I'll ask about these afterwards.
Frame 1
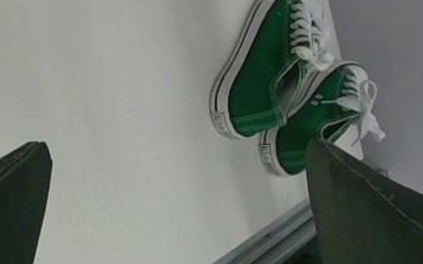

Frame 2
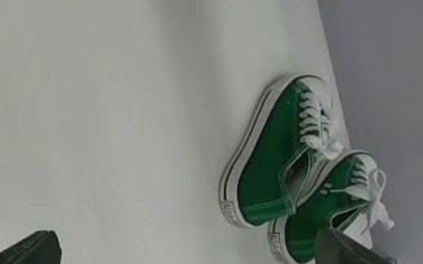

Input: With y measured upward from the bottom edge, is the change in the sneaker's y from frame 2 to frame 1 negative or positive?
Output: Positive.
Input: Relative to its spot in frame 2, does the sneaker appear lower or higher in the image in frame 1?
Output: Higher.
